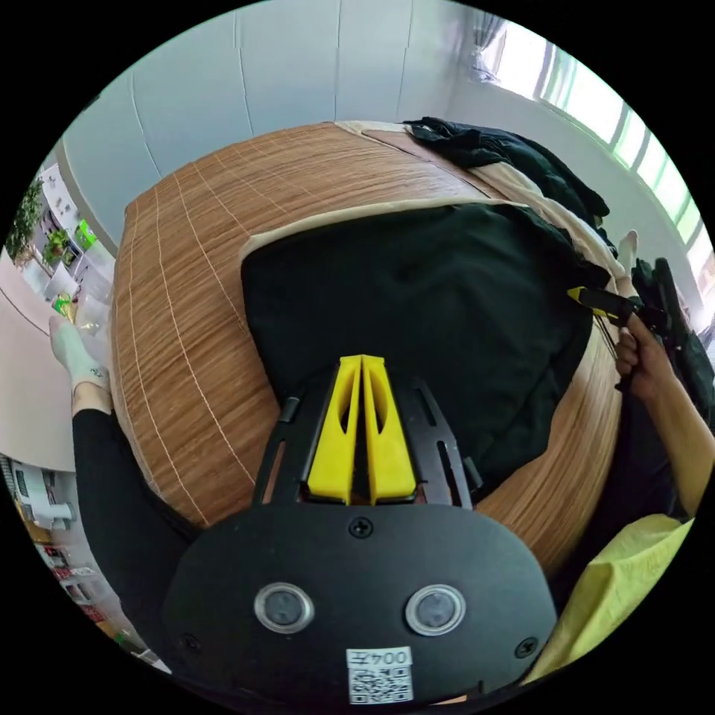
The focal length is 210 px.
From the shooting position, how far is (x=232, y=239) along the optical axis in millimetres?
252
